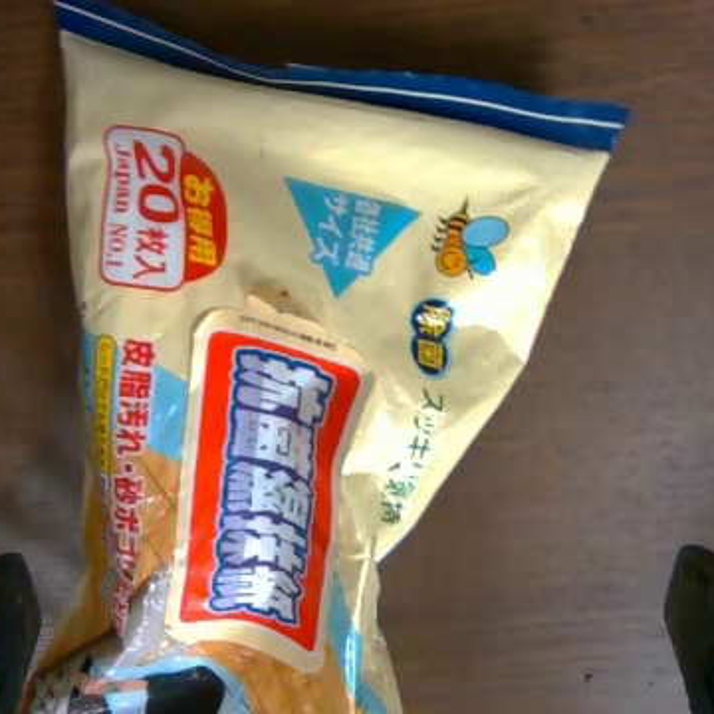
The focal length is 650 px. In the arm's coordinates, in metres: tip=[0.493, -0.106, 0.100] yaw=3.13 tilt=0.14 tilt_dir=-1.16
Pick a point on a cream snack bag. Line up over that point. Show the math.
Cream snack bag: at (318, 377)
Where the gripper would land: (367, 428)
Offset right in the picture ~ -0.012 m
Offset up in the picture ~ 0.009 m
Picture right, in the arm's axes = (cos(yaw), sin(yaw)) = (cos(3.13), sin(3.13)) = (-1.000, 0.012)
Picture up, in the arm's axes = (-sin(yaw), cos(yaw)) = (-0.012, -1.000)
Move = offset right * picture right + offset up * picture up = -0.012 * (-1.000, 0.012) + 0.009 * (-0.012, -1.000) = (0.012, -0.009) m
New position = tip + move = (0.493, -0.106) + (0.012, -0.009) = (0.505, -0.115) m
Length of the move = sqrt(0.012**2 + (-0.009)**2) = 0.015 m
Lined up before the move (within 0.02 m)? 0.015 < 0.02, so yes
